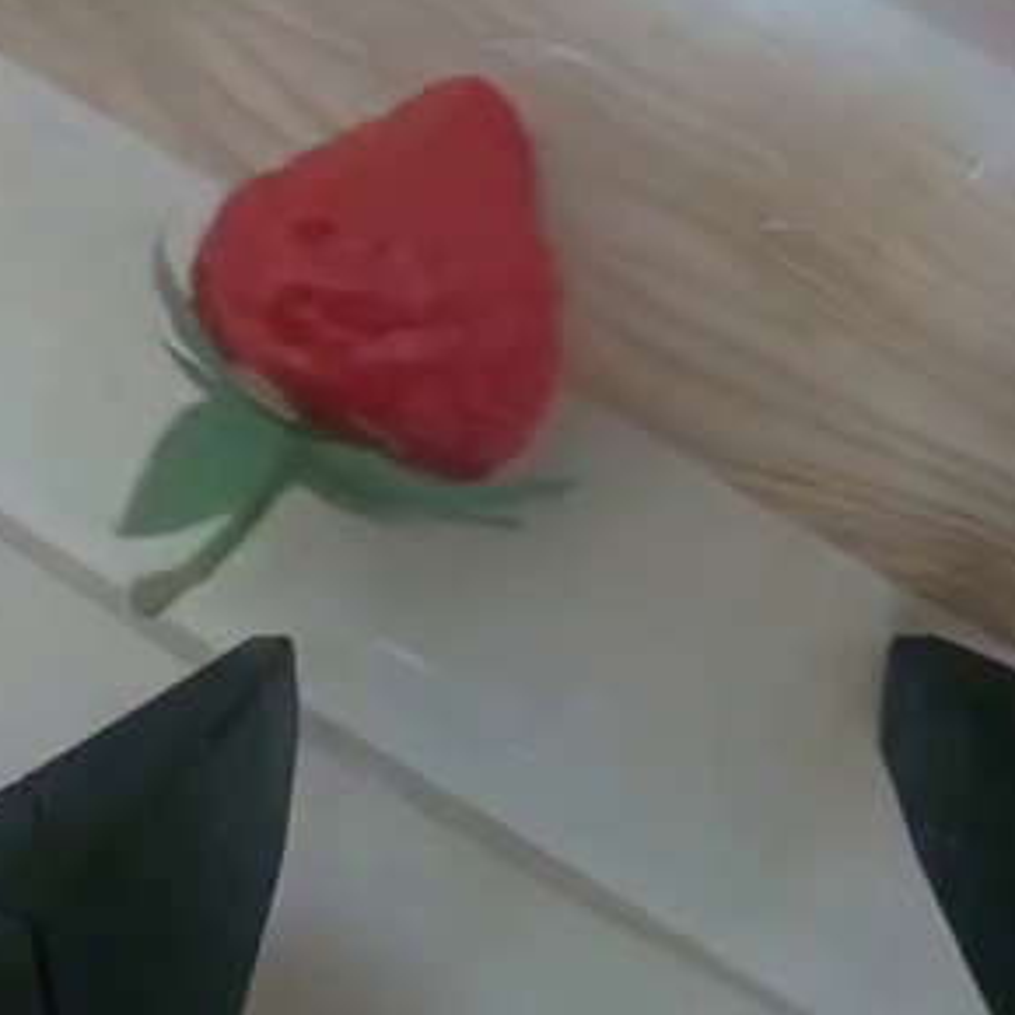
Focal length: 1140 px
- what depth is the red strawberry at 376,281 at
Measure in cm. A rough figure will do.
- ~10 centimetres.
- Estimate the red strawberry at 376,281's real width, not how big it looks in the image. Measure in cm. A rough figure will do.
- ~3 centimetres.
